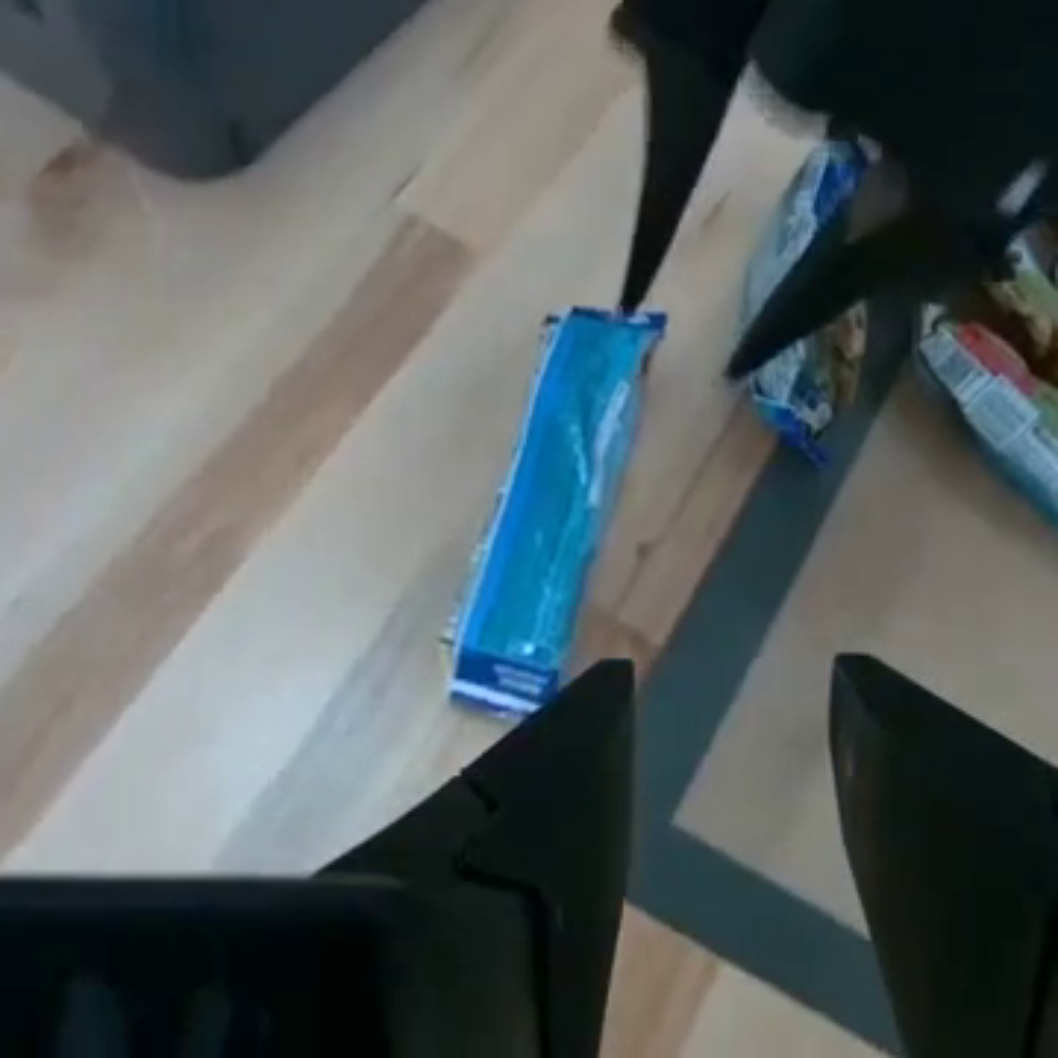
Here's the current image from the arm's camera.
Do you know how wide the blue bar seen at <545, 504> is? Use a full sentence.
The breadth of the blue bar seen at <545, 504> is about 3.3 centimetres.
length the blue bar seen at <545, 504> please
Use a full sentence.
The longest measurement of the blue bar seen at <545, 504> is around 12.8 centimetres.
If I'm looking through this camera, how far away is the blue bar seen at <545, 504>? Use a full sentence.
The distance from the camera to the blue bar seen at <545, 504> is 27.5 centimetres.
